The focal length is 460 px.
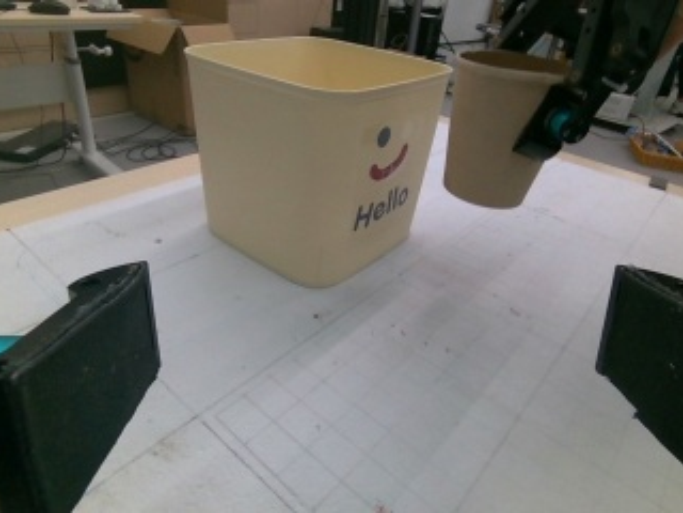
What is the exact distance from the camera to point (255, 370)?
0.900 feet

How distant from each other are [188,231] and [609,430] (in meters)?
0.340

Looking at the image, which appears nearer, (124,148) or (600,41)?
(600,41)

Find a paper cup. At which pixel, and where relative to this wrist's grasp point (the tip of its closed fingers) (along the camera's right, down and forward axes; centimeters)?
[496, 129], offset (8.3, -8.2, 15.8)

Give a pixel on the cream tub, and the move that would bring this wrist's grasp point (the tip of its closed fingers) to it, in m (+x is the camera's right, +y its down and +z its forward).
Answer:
(321, 150), offset (-0.020, -0.073, 0.173)

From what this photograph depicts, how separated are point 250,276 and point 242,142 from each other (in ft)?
0.330

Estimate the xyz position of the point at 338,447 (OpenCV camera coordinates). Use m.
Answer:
(-0.002, 0.098, 0.237)

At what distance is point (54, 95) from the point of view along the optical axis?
1.626 metres

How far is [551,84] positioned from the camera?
0.252m

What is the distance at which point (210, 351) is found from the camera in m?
0.284

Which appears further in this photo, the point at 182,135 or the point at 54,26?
the point at 182,135

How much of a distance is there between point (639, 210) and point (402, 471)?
1.574ft

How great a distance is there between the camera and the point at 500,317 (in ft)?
1.130

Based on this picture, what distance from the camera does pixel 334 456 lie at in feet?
0.763

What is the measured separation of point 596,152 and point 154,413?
2890mm

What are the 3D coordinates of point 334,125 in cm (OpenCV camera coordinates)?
(-0.5, -7.8, 27.7)

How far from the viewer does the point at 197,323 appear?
11.95 inches

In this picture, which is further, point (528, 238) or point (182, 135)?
point (182, 135)

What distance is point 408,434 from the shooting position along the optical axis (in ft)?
0.814
